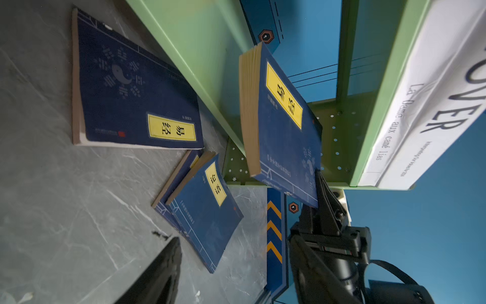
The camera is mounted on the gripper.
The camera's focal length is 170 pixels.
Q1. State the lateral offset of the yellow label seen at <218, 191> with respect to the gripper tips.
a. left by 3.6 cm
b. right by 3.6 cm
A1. a.

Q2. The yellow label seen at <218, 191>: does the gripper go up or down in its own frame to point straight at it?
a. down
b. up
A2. a.

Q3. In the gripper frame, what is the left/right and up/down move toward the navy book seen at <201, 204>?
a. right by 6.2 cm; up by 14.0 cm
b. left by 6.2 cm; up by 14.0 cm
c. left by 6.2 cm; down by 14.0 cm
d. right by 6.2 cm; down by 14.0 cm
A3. c.

